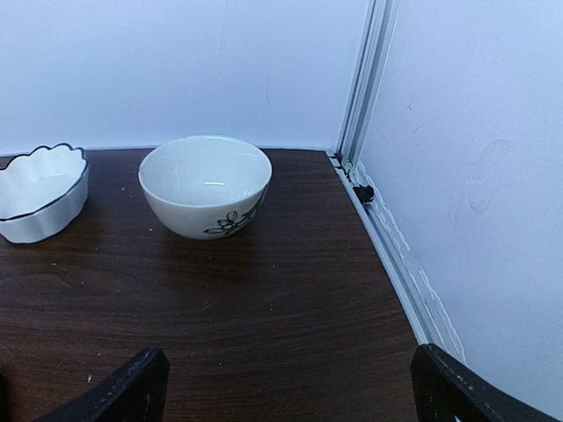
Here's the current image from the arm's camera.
> How far do I shift left or right to line up with the small white cup near x=204, y=182? Report lengths in meters. Use a full sentence.
The sideways correction needed to align the end effector with the small white cup near x=204, y=182 is 0.085m left.
> fingers to the white scalloped bowl near x=44, y=182 how far
Report lengths in meters. Use a full sentence.
The gap between the jaw tips and the white scalloped bowl near x=44, y=182 is about 0.359m.
> Forward gap along the gripper's pointing direction between gripper tips and the small white cup near x=204, y=182? Report lengths in meters. Use a full sentence.
Measured along the approach axis, the fingertips are short of the small white cup near x=204, y=182 by 0.220m.
